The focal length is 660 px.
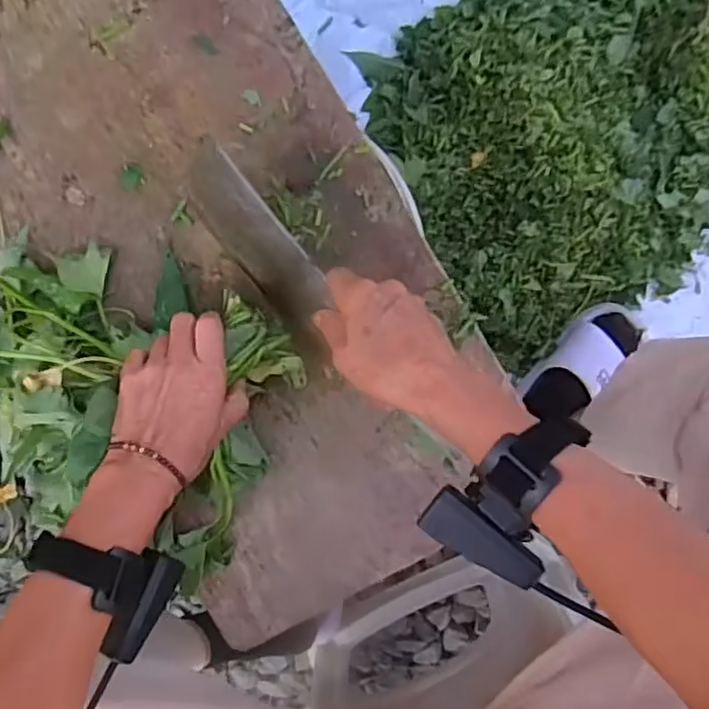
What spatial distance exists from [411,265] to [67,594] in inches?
12.73

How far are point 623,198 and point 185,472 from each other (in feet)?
1.837

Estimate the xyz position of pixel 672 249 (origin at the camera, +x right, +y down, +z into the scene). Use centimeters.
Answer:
(34.8, -11.1, 75.2)

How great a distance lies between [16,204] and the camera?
0.539 m

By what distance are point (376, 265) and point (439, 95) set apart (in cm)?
34.5

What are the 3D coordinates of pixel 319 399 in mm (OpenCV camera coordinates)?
(-29, 38, 507)

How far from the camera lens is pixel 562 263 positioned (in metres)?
0.746

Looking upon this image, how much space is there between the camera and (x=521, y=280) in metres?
0.760

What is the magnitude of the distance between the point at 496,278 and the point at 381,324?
0.399 metres

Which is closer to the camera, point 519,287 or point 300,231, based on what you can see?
point 300,231

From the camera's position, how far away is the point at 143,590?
398 mm

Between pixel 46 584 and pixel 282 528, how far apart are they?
0.648ft

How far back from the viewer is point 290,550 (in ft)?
1.679

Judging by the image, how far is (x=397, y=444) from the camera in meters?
0.504

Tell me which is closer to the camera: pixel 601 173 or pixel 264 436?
pixel 264 436

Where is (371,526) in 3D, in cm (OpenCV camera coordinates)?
(1.1, 13.6, 50.4)

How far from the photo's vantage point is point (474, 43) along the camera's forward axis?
0.736 meters

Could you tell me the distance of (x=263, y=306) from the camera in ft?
1.688

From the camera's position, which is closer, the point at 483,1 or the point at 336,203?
the point at 336,203

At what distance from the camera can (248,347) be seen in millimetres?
460

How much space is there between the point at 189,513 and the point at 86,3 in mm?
419
